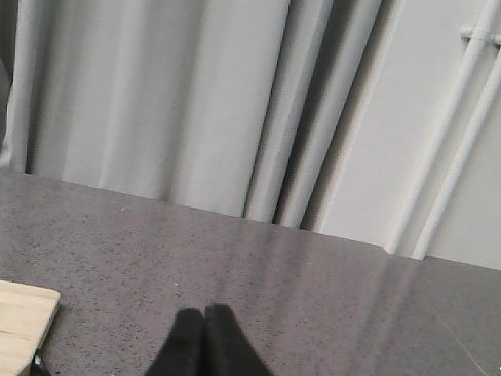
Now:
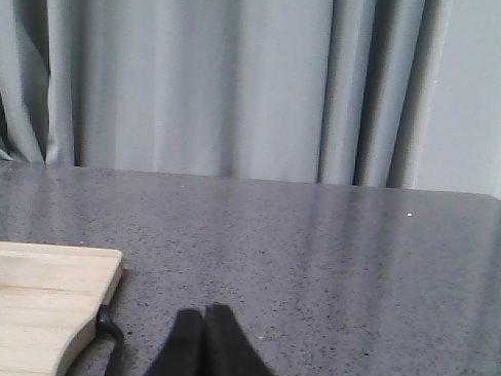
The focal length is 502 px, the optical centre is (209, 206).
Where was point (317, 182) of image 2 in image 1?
[242, 217]
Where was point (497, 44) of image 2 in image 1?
[406, 125]
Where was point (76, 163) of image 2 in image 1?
[26, 171]
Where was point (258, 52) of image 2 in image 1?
[206, 98]
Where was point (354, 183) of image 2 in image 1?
[273, 221]
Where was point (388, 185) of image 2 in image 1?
[301, 227]
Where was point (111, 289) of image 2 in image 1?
[46, 331]
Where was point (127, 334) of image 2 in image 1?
[55, 374]
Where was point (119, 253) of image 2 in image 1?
[57, 294]
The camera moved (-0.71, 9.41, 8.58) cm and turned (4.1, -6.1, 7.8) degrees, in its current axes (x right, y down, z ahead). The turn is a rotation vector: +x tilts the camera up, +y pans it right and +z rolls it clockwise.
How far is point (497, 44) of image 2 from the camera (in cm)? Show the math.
In image 1: (406, 125)
Lens distortion: small
Without the rotation = (406, 125) rotated by (-4.1, 6.1, -7.8) degrees = (457, 128)
Disparity in y = 128 − 44 = 84 px
Pixels from centre = 128 − 206 = -78 px
Depth = (focal length × move down − pixels from centre × move ahead) / disparity = (502 × 9.41 − (-78) × 8.58) / 84 = (4723.82 − (-669.24)) / 84 = 5393.06 / 84 = 64.2 cm
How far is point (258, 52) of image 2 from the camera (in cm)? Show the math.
In image 1: (206, 98)
Lens distortion: small
Without the rotation = (206, 98) rotated by (-4.1, 6.1, -7.8) degrees = (247, 132)
Disparity in y = 132 − 52 = 80 px
Pixels from centre = 132 − 206 = -74 px
Depth = (focal length × move down − pixels from centre × move ahead) / disparity = (502 × 9.41 − (-74) × 8.58) / 80 = (4723.82 − (-634.92)) / 80 = 5358.74 / 80 = 67.0 cm
